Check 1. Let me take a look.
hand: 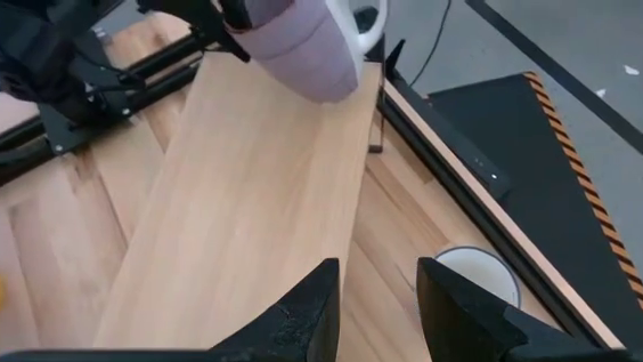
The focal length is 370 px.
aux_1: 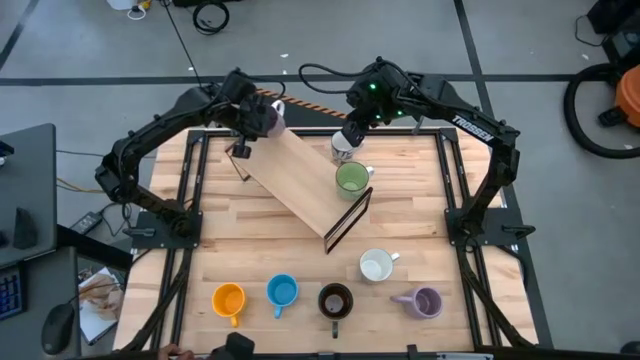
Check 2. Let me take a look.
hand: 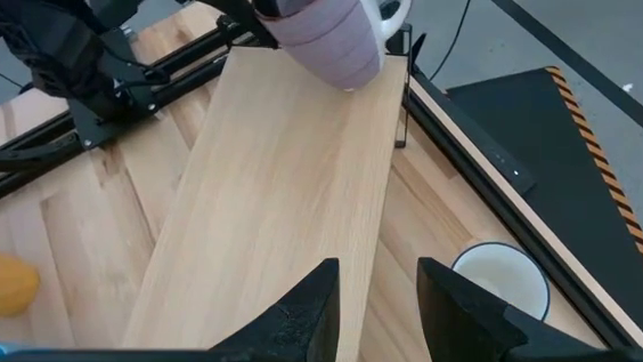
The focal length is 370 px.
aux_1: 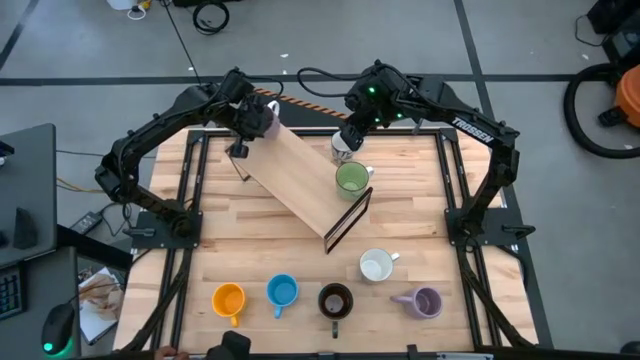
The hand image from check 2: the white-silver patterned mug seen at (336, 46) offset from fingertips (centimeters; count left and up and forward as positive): [1.8, 7.2, 21.7]
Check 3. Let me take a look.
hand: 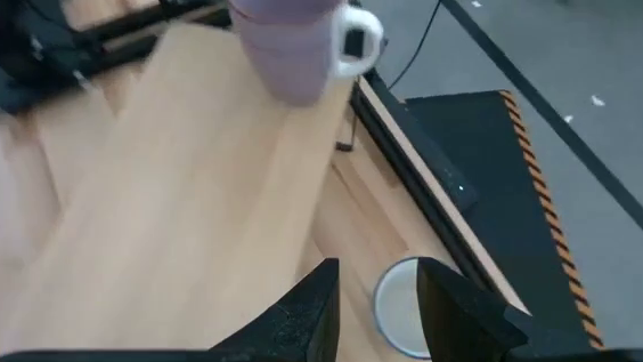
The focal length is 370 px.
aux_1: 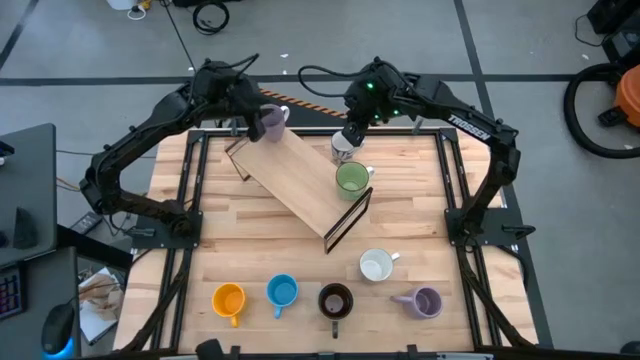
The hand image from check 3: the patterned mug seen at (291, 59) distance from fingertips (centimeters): 21.4
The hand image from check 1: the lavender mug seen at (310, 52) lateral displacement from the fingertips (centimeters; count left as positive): 3.7
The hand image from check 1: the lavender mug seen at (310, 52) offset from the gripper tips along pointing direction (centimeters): 20.0
